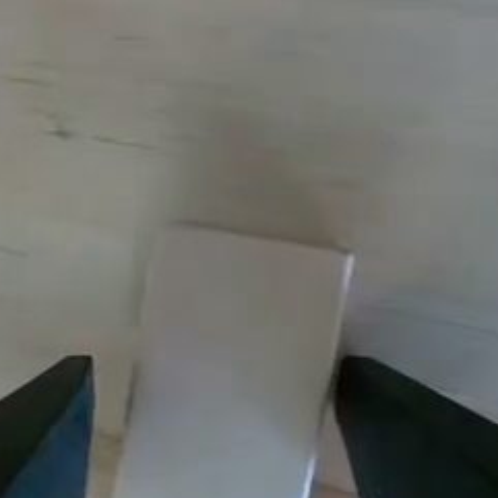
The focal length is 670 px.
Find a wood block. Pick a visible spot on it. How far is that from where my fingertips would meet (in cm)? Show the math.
Where the fingertips would meet: pixel (231, 391), depth ≈ 11.0 cm
Wood block: pixel (244, 292), depth ≈ 9.5 cm
Forward = object depth - fingertip depth = 9.5 - 11.0 = -1.5 cm
Right of the fingertips ≈ 0.1 cm
Down from the fingertips ≈ -1.7 cm
Distance = sqrt(forward^2 + right^2 + down^2) = sqrt((-1.5)^2 + 0.1^2 + (-1.7)^2) = 2.3 cm
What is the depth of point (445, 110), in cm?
9.5
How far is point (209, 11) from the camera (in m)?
0.101
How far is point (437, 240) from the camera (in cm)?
9.7
